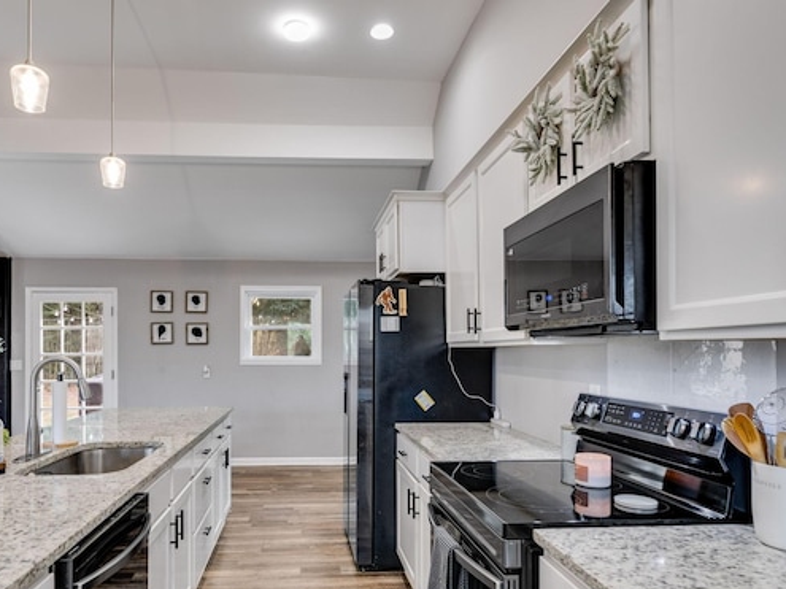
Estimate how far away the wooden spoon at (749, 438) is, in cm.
112.5
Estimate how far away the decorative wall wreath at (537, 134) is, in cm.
175.5
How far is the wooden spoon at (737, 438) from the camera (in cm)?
116.1
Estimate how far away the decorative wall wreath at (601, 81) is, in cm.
139.5
